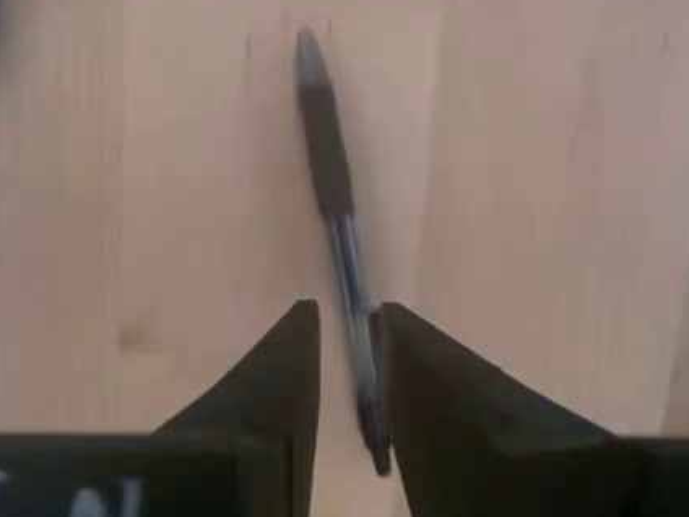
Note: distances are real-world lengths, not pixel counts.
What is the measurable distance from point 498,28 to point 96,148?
0.126m

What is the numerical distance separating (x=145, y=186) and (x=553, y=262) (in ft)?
0.432

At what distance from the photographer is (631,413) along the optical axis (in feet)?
0.625

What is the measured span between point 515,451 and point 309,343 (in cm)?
3.5

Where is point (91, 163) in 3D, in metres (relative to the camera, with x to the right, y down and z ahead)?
(-0.076, -0.028, 0.152)

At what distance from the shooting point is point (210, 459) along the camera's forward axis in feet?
0.112

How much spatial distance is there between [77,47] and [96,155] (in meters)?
0.031

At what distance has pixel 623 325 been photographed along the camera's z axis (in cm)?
18.4

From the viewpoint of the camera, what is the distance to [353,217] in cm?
16.3

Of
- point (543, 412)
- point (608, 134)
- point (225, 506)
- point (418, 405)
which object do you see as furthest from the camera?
point (608, 134)

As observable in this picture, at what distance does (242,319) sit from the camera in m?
0.166

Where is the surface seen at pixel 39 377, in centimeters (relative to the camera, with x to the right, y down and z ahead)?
(-9.7, 3.8, 16.0)

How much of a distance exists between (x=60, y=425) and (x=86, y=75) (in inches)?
4.32

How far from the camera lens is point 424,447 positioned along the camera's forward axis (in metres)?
0.085

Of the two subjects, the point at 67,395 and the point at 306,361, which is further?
the point at 67,395

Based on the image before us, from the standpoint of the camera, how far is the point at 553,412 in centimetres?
6.5

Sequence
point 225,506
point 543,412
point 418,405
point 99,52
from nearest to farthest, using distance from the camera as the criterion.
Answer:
1. point 225,506
2. point 543,412
3. point 418,405
4. point 99,52

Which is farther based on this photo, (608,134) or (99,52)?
(608,134)

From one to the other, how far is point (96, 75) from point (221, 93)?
0.121ft

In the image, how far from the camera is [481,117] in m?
0.166

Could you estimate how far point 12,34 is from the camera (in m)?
0.143

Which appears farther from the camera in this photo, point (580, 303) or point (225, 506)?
point (580, 303)

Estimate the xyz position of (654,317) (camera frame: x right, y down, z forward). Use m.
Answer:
(0.104, 0.020, 0.185)
